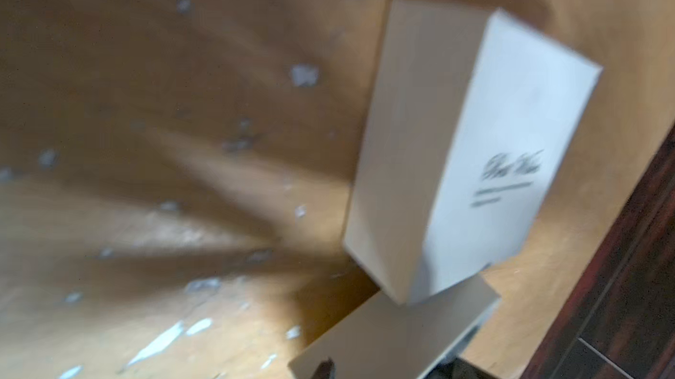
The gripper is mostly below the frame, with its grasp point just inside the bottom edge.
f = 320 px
<question>How far should I advance the hand so its fingertips are level with the small white box near [482, 91]?</question>
<answer>Around 1.9 centimetres forward.</answer>
<question>With depth held fixed, what translation aligns the gripper with the small white box near [482, 91]?</question>
<answer>The offset is 2.5 centimetres right and 7.3 centimetres up.</answer>
